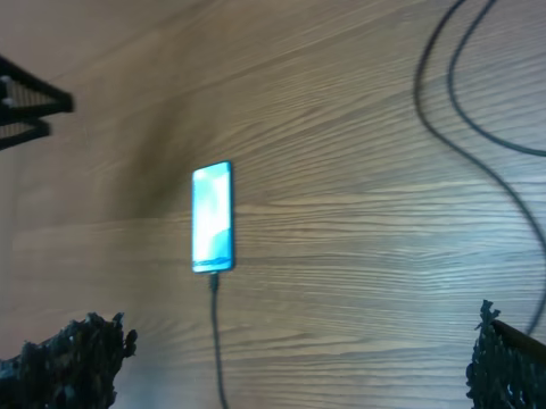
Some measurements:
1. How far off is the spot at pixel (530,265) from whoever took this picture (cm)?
31.6
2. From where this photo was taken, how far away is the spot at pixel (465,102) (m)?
0.372
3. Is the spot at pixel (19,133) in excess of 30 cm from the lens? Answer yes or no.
Yes.
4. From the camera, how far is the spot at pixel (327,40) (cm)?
48.9
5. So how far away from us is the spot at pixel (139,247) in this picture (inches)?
25.4
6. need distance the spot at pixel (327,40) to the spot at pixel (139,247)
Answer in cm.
44.6
